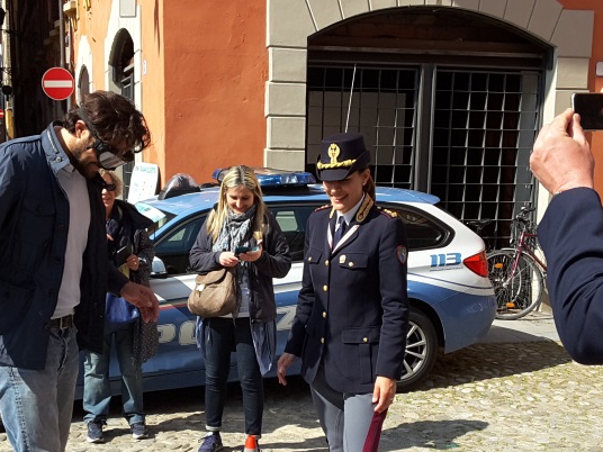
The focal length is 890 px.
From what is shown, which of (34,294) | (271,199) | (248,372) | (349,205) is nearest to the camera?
(34,294)

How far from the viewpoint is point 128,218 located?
5898 mm

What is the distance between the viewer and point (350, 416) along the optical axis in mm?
3741

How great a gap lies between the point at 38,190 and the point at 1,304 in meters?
0.44

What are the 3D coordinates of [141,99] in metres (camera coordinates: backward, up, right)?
(-11.58, 1.63, -2.08)

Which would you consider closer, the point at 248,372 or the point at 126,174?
the point at 248,372

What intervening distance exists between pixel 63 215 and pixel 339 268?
1.22 m

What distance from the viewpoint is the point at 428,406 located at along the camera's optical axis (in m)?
6.94

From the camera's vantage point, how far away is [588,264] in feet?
5.51

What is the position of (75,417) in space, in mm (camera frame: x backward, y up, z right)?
(-6469, -1429, -1682)

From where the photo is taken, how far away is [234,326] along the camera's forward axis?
5681 mm

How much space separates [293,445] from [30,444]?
9.50ft

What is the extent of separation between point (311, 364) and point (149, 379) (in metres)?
2.72

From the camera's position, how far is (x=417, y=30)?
447 inches

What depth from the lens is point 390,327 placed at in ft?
12.3

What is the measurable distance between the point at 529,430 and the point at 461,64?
625 centimetres

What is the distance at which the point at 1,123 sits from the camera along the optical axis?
38948 mm

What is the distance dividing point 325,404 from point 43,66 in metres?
29.6

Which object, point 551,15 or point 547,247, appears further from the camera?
point 551,15

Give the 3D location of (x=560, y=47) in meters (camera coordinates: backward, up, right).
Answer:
(-11.60, 2.20, 3.21)

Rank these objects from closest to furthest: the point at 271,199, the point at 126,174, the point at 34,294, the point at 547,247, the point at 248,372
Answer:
the point at 547,247, the point at 34,294, the point at 248,372, the point at 271,199, the point at 126,174

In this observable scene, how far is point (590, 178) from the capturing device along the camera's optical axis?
179 cm

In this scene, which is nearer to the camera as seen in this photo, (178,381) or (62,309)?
(62,309)
